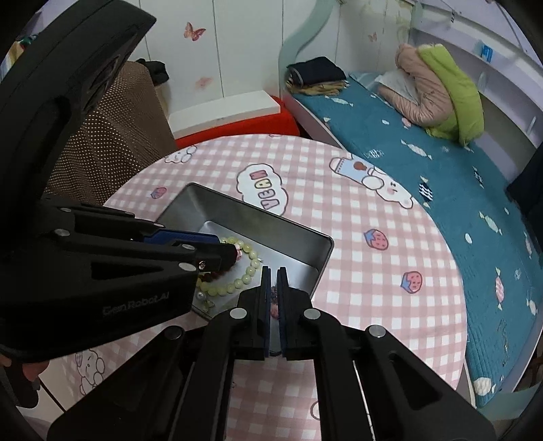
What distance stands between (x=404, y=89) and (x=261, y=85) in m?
0.891

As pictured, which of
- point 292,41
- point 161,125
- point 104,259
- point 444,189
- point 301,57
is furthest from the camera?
point 301,57

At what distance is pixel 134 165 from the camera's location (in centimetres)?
52.3

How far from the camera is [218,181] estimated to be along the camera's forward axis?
0.909 feet

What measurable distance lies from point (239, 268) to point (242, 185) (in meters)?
0.114

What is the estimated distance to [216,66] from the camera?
95.8cm

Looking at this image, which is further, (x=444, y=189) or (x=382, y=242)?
(x=444, y=189)

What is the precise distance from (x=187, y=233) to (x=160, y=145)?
2.683 feet

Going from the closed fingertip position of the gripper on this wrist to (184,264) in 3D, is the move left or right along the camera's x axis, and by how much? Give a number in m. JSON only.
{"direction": "left", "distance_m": 0.034}

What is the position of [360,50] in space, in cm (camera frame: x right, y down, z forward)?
(64.5, -122.0, 102.4)

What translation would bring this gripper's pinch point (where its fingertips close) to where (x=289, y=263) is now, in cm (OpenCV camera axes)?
(1.7, 0.6, 7.8)

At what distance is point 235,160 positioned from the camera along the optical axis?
0.983 feet

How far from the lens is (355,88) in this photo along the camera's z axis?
3.617 ft

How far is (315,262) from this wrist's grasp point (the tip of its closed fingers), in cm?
7.4

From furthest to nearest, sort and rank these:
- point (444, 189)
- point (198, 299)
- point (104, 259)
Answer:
point (444, 189) > point (198, 299) > point (104, 259)

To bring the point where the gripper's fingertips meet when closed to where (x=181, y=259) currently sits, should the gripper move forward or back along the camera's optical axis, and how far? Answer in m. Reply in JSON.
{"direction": "back", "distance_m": 0.047}

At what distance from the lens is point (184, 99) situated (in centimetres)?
105.8

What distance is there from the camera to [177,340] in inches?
2.40

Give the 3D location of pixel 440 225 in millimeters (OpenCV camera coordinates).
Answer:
(564, 16, 529)

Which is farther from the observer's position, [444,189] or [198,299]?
[444,189]

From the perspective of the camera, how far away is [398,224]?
22.7cm

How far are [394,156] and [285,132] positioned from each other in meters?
0.609

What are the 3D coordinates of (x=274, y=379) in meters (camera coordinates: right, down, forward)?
(0.003, 0.139, 0.146)

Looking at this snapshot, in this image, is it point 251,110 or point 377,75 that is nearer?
point 251,110

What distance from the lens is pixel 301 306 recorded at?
8.8 cm

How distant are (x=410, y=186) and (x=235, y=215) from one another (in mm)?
695

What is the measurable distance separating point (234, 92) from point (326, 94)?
0.567m
